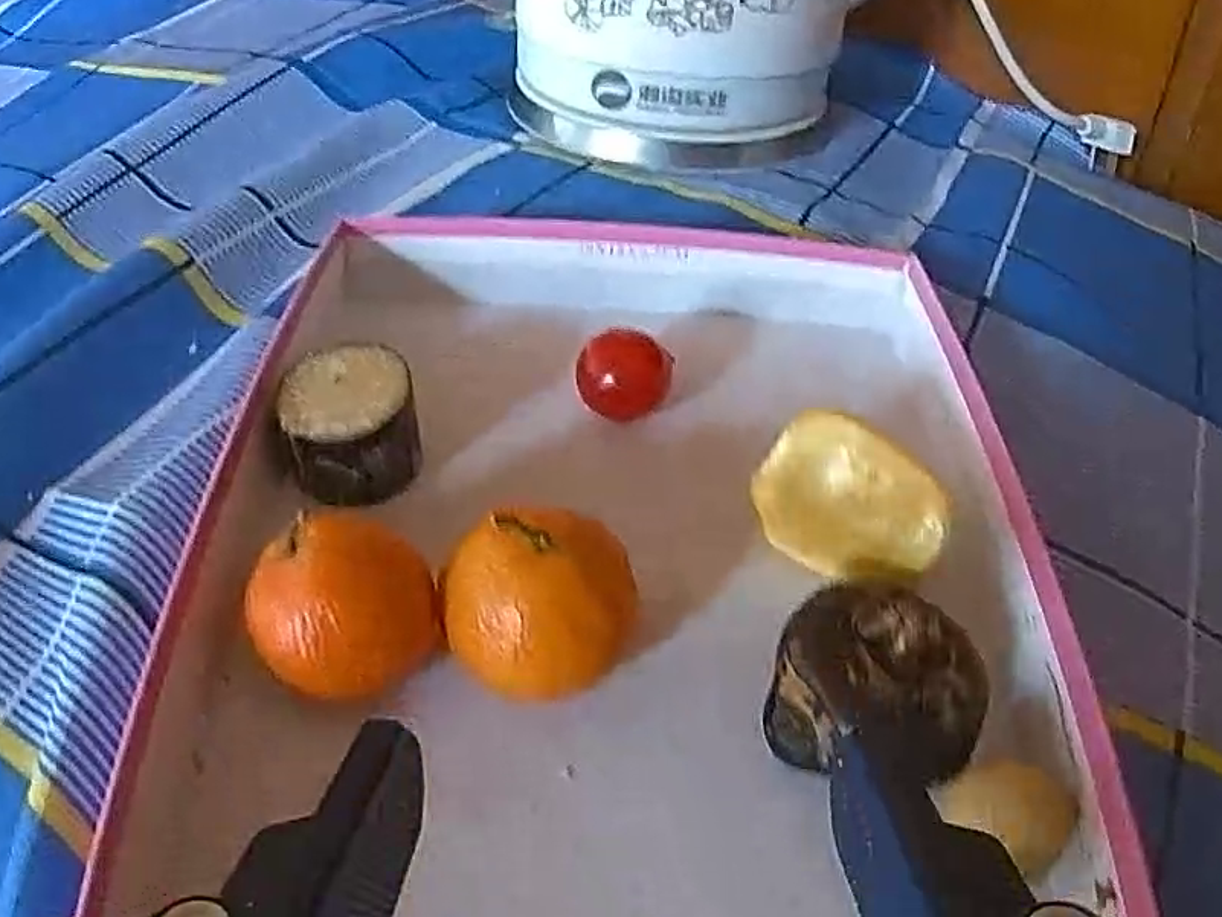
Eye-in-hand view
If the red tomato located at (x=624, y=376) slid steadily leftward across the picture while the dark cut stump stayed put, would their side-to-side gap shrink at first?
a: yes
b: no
a
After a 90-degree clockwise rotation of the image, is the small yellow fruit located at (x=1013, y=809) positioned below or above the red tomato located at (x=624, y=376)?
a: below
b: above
a
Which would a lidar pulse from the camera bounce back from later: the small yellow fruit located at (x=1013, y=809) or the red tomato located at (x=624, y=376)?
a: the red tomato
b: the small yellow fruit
a
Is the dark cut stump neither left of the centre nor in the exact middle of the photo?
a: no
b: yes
a
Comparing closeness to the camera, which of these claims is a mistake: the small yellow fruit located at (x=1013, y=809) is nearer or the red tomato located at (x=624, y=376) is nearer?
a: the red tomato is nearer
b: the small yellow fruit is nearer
a
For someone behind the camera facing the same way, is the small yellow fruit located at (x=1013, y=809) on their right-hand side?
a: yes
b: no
a
